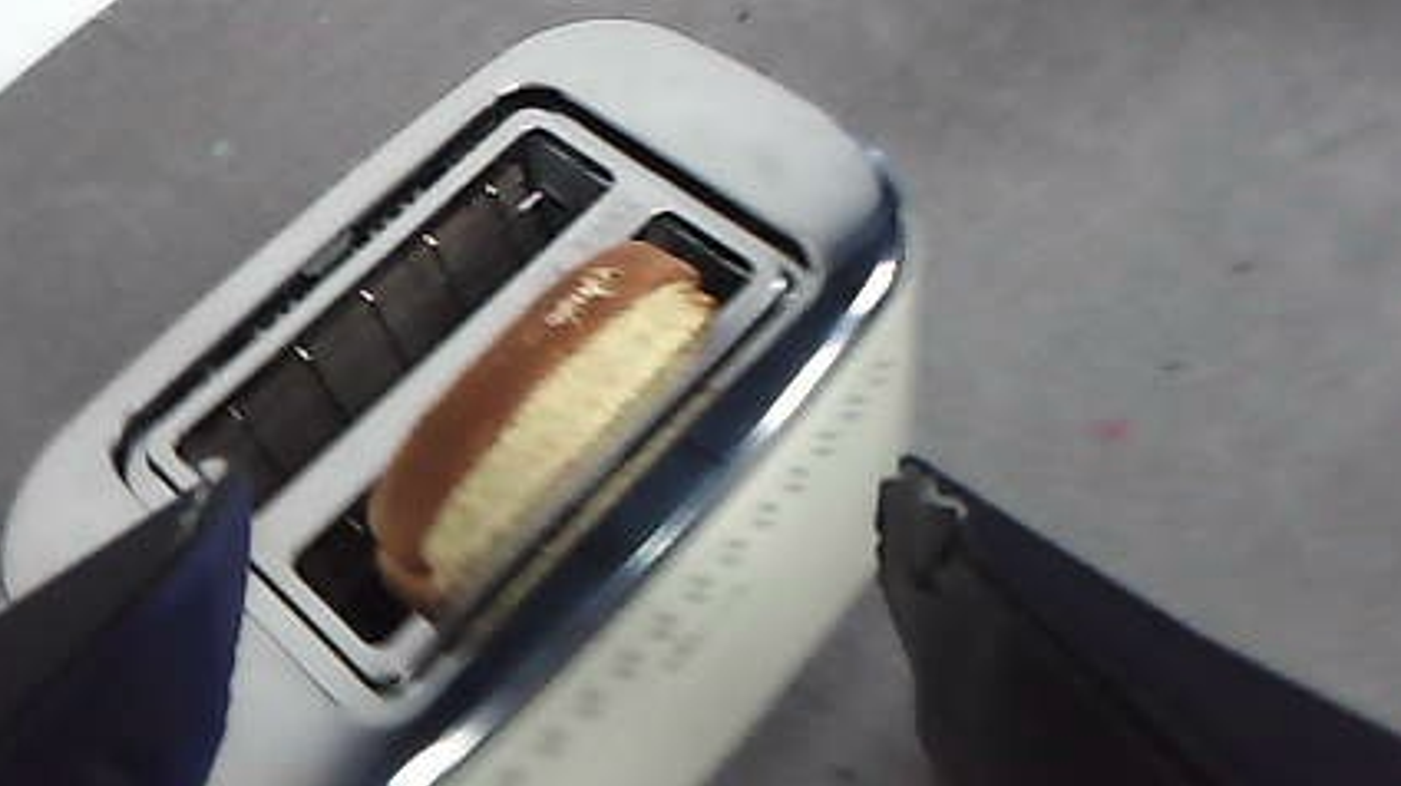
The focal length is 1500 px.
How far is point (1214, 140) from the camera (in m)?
0.63
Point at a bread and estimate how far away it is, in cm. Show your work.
Location: (527, 414)
Edges: (384, 576), (670, 256)
Span in the image = sqrt((670 - 384)^2 + (576 - 256)^2) = 429 px
Actual span ≈ 10.2 cm
Distance from the camera = focal length * actual span / span in the image = 1500 * 10.2 / 429 = 35.7 cm
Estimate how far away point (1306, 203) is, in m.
0.60
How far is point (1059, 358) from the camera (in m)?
0.58
